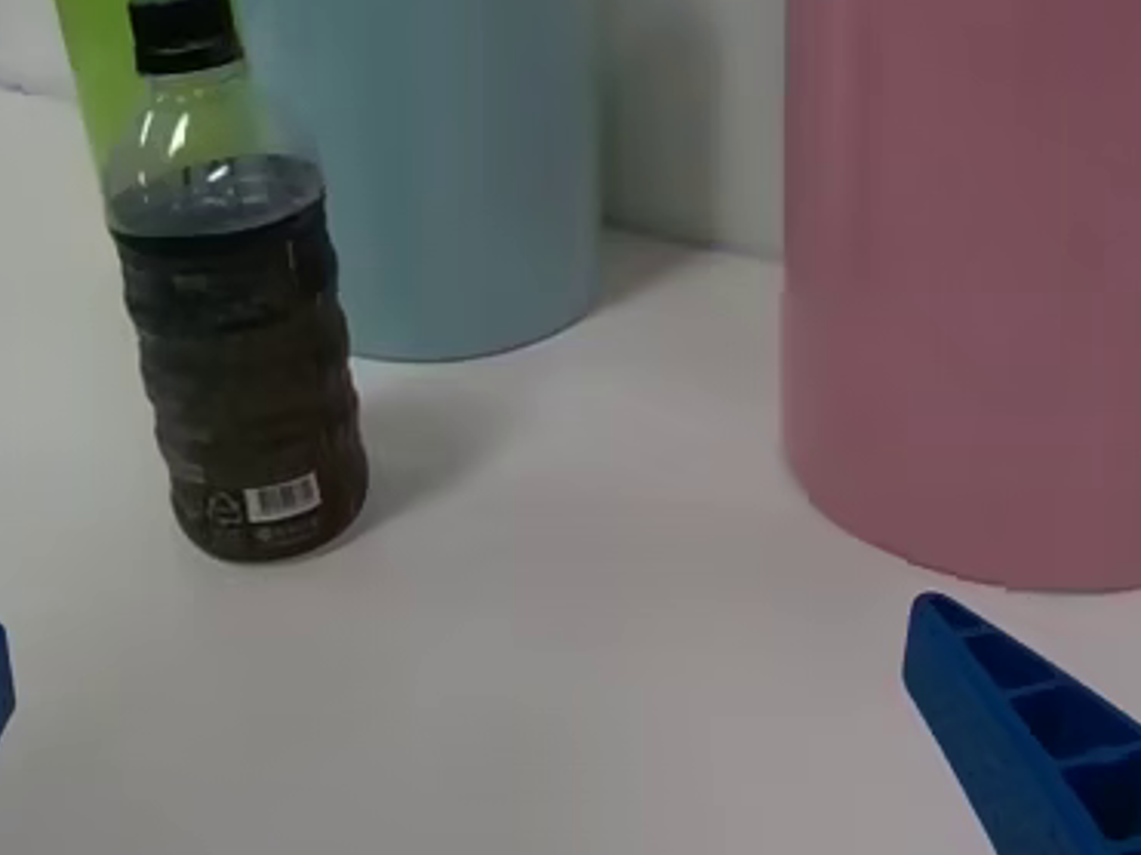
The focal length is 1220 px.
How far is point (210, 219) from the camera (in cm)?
35.0
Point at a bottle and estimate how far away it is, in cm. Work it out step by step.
Pixel: (219, 235)
Edge pixels: (128, 291), (333, 250)
Span in pixels = sqrt((333 - 128)^2 + (291 - 250)^2) = 209 px
Actual span ≈ 6.4 cm
Depth = focal length * actual span / span in pixels = 1220 * 6.4 / 209 = 37.4 cm
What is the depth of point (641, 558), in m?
0.387
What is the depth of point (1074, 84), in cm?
28.7
